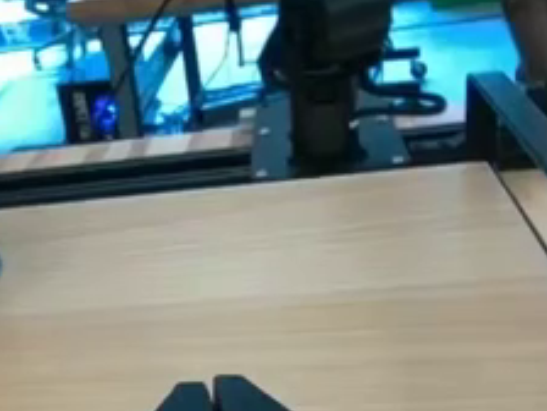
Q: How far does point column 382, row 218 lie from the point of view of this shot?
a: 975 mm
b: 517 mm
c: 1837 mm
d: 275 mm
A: d
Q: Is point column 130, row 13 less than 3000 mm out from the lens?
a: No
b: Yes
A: b
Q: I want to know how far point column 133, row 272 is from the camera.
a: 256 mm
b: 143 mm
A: a
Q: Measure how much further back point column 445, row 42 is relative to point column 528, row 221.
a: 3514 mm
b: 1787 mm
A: a
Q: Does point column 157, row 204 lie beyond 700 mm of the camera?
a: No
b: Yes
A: a
